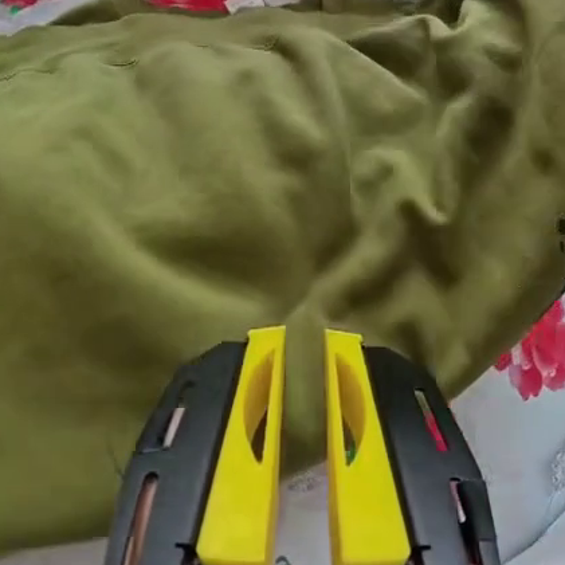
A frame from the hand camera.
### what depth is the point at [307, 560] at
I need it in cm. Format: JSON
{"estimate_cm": 17.4}

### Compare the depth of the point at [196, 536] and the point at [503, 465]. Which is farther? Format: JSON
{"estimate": "point at [503, 465]"}

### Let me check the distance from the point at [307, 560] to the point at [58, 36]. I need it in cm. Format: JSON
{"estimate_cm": 40.5}

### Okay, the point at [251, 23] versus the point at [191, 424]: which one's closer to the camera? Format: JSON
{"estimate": "point at [191, 424]"}

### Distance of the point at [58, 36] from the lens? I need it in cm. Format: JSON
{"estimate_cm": 23.7}

